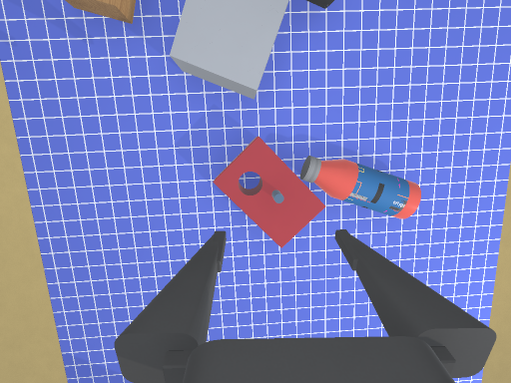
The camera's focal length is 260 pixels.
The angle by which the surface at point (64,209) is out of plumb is 90 degrees.
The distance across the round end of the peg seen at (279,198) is 10mm.
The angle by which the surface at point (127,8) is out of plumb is 0 degrees.
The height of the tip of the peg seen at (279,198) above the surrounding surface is 24mm.
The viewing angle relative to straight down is 11 degrees.
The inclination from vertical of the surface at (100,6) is 0 degrees.
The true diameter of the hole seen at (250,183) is 27mm.
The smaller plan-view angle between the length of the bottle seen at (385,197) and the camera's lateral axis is 18 degrees.
